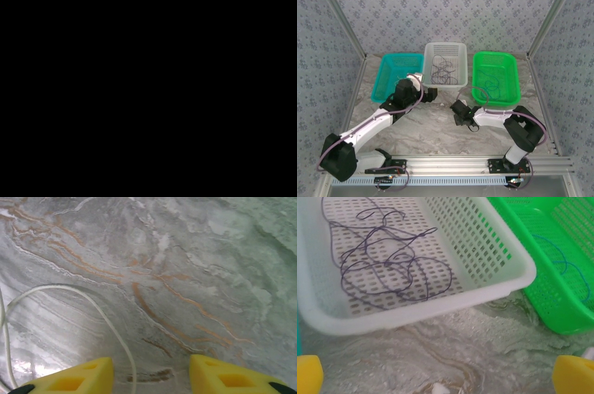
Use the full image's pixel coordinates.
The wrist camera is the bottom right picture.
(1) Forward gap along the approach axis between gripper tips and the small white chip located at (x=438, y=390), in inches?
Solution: For the fingertips to be even with the small white chip located at (x=438, y=390), the arm must advance 4.9 in.
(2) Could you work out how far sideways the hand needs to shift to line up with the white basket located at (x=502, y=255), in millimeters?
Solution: Relative to the jaws, the side-to-side position of the white basket located at (x=502, y=255) is 90 mm right.
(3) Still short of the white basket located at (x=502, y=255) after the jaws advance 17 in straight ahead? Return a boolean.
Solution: False
